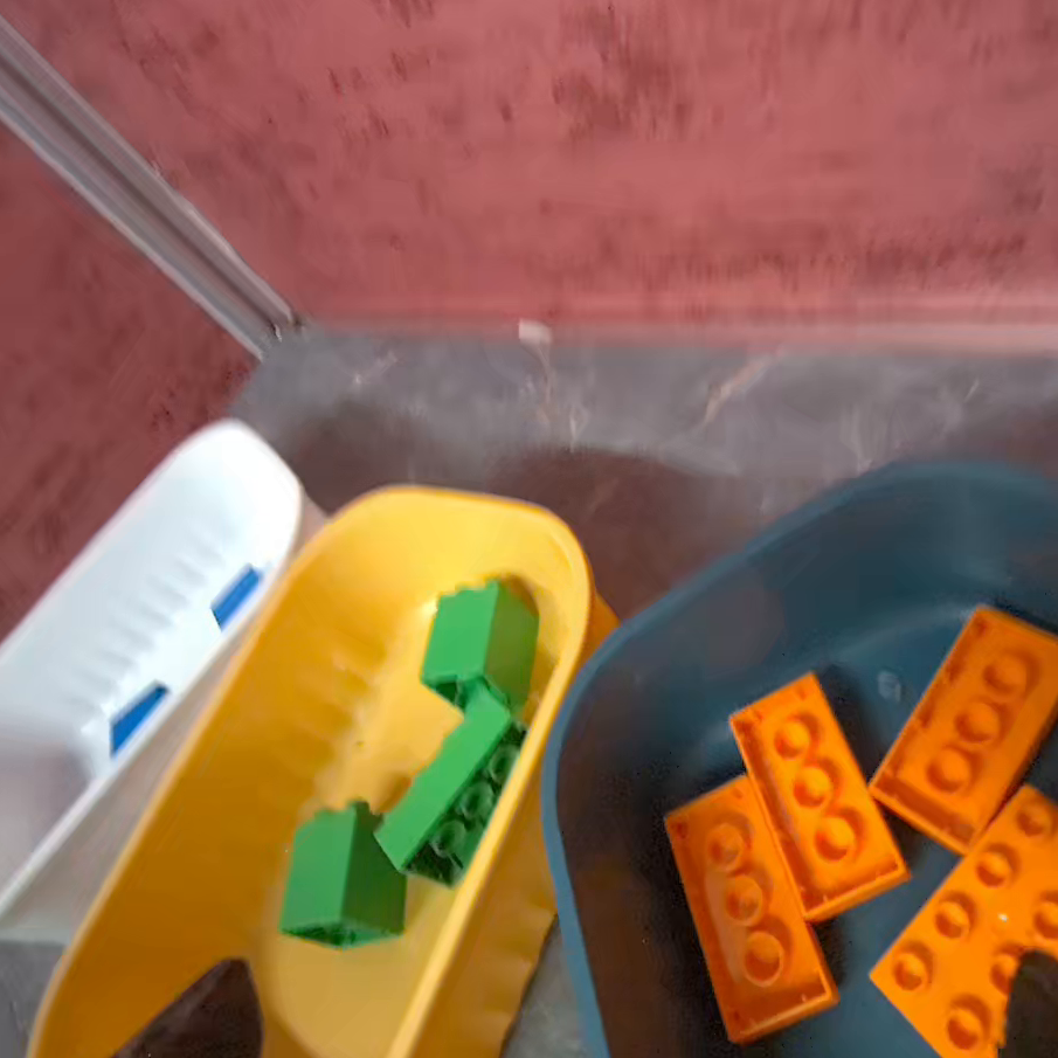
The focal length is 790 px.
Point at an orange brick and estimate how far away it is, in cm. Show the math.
Position in the image: (768, 977)
Opposite edges: (696, 929), (792, 890)
Apparent size = sqrt((792 - 696)**2 + (929 - 890)**2) = 104 px
Real size ~ 3.1 cm
Distance = focal length * real size / apparent size = 790 * 3.1 / 104 = 23.5 cm
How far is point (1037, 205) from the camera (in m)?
0.28
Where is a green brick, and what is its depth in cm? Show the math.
Position in the image: (347, 890)
Opposite edges: (289, 863), (405, 883)
Apparent size = sqrt((405 - 289)**2 + (883 - 863)**2) = 118 px
Real size ~ 4.3 cm
Distance = focal length * real size / apparent size = 790 * 4.3 / 118 = 28.8 cm
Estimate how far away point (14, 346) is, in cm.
54.3
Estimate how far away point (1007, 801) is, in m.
0.22
